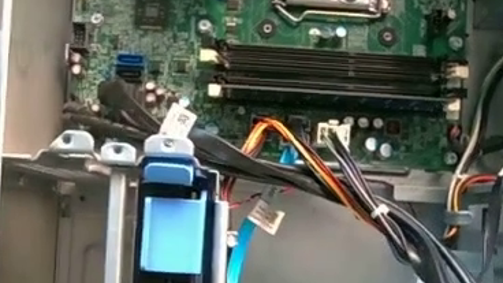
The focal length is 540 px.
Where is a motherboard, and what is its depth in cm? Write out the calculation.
Position in the image: (301, 2)
Edge pixels: (73, 17), (466, 26)
Size in pixels = √((466 − 73)² + (26 − 17)²) = 393 px
Real size ≈ 24.5 cm
Distance = focal length × real size ÷ size in pixels = 540 × 24.5 ÷ 393 = 33.7 cm
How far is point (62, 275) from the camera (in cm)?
34.3
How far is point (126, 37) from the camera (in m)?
0.33
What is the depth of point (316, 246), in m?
0.35
